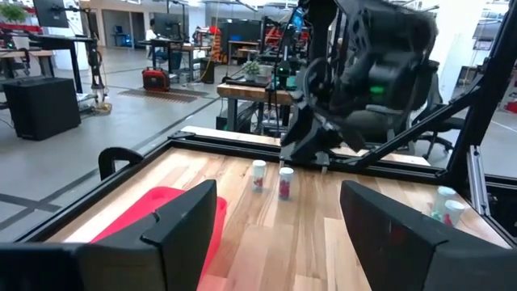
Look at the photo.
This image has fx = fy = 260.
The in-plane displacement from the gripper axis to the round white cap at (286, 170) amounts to 4.2 cm to the right and 17.4 cm down.
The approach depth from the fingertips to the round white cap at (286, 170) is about 39.5 cm.
